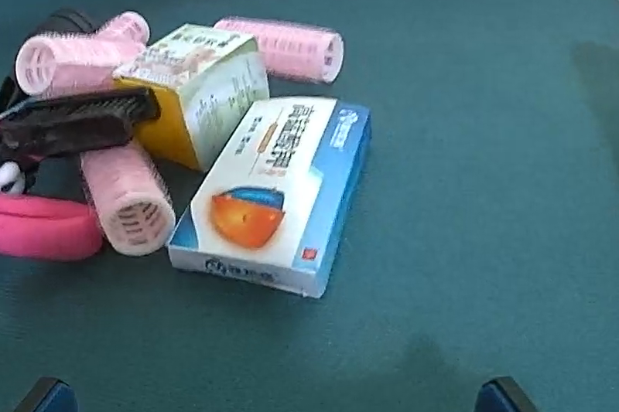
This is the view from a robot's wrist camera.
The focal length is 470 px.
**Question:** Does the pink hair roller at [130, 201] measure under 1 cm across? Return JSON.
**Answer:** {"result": false}

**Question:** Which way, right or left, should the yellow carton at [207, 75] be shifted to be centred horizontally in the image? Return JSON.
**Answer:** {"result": "right"}

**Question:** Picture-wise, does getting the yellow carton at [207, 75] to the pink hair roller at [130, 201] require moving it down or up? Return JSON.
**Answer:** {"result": "down"}

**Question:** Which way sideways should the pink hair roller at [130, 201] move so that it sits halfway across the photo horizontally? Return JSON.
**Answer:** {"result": "right"}

